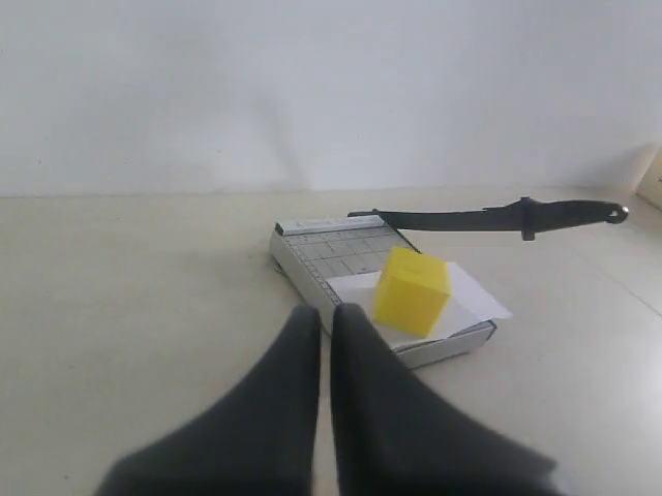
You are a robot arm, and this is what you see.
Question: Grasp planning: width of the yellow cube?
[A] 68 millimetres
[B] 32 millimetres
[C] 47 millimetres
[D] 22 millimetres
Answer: [A]

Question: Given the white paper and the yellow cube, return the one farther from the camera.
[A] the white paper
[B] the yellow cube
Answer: [A]

